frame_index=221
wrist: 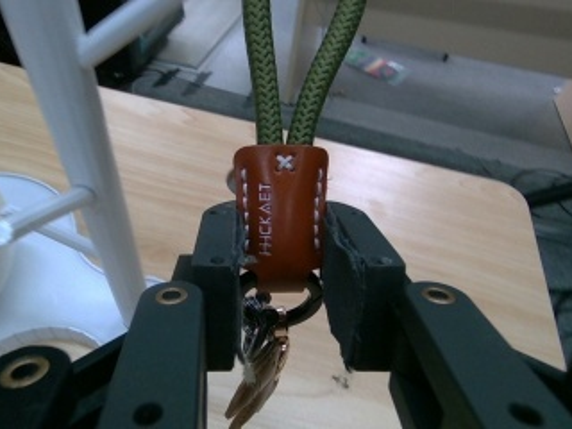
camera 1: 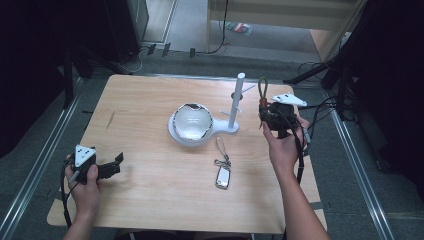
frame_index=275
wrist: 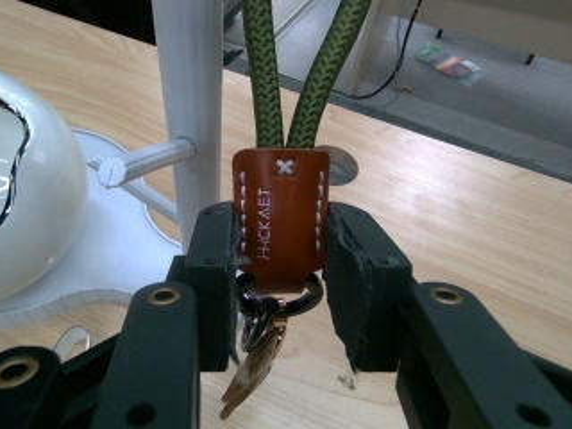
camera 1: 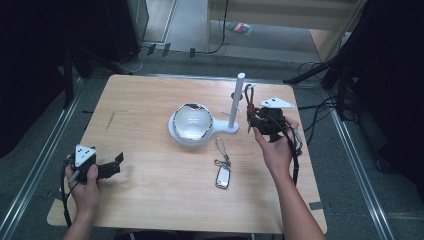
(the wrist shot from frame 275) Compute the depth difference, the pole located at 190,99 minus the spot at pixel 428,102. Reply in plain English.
Estimated -4.8 feet.
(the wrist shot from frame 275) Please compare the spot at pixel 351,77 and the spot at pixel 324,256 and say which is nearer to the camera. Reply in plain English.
The spot at pixel 324,256, I think.
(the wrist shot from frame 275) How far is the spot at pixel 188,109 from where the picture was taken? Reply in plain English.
The camera is 0.4 feet from the spot at pixel 188,109.
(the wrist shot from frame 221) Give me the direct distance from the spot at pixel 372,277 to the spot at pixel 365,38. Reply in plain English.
approx 7.2 feet
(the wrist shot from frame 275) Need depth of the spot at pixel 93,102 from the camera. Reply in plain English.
Approximately 1.2 feet.
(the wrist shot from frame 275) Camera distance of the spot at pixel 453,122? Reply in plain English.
4.9 feet from the camera.
